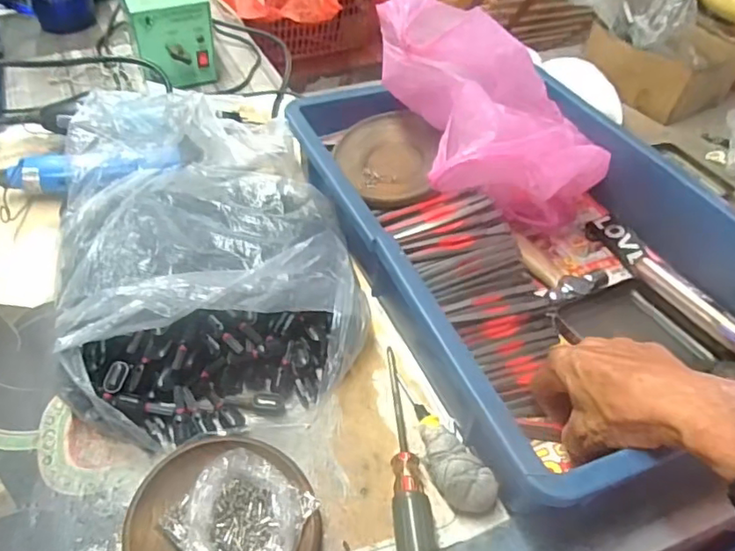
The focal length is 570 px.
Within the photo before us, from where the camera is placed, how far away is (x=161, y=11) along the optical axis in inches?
24.58

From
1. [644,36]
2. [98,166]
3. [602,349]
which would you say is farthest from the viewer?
[644,36]

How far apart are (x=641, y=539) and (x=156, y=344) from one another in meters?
0.341

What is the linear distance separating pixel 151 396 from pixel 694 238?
465mm

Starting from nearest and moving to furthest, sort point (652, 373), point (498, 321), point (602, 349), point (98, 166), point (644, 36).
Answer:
point (652, 373) → point (602, 349) → point (498, 321) → point (98, 166) → point (644, 36)

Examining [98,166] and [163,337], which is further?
[98,166]

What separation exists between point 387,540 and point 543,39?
1.131 meters

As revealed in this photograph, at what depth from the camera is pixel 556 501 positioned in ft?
0.977

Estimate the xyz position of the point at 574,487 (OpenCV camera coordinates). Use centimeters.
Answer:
(10.6, 11.2, 30.3)

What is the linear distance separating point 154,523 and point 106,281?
0.173m

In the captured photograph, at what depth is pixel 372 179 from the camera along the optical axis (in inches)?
20.42

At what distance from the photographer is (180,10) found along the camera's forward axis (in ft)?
2.074

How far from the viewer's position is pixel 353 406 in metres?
0.415

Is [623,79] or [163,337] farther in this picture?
[623,79]

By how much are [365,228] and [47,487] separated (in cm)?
28.6

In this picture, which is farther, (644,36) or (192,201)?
(644,36)

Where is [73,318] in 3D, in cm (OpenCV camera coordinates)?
(-19.7, 2.9, 35.7)

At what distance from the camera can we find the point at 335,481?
0.370 m

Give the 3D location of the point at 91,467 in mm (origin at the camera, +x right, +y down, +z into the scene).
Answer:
(-188, 131, 358)

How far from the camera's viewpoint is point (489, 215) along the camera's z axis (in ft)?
1.590

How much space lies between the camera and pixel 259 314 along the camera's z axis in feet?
1.387

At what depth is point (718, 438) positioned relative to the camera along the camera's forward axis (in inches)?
11.28

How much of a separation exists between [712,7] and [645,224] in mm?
362
